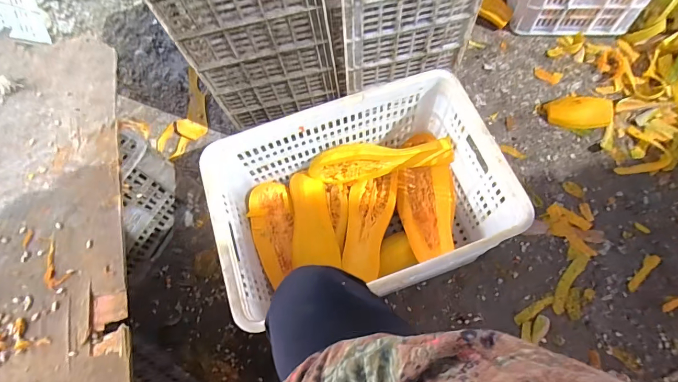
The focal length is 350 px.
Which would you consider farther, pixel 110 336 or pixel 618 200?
pixel 618 200

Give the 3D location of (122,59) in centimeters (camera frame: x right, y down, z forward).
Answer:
(-68.2, -41.3, 112.9)

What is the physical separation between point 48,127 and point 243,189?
372 mm

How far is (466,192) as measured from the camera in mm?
782

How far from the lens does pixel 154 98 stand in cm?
106.6

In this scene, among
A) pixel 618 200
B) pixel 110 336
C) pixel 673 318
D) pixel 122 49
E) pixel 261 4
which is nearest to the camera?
pixel 110 336

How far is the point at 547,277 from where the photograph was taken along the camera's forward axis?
2.622 ft

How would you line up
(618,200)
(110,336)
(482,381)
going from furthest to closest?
(618,200) > (110,336) > (482,381)

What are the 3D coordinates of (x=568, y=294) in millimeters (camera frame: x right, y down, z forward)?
(534, 240, 780)

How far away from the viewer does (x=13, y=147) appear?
0.67m

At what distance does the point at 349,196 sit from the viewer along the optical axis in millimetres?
849

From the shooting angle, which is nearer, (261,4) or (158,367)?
(261,4)

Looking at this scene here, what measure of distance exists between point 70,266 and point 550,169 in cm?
105.5

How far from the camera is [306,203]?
78.9 centimetres

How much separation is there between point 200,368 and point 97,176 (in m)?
0.46

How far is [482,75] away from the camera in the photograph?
100.9 centimetres

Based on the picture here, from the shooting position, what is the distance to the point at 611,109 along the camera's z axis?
2.917 feet

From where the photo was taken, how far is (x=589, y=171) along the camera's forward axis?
2.910ft

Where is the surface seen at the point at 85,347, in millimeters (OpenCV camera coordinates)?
(-378, 234, 527)

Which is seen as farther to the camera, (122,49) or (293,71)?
(122,49)

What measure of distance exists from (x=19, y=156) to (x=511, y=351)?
0.84 meters

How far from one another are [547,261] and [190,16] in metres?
0.92

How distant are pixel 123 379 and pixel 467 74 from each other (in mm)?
1052
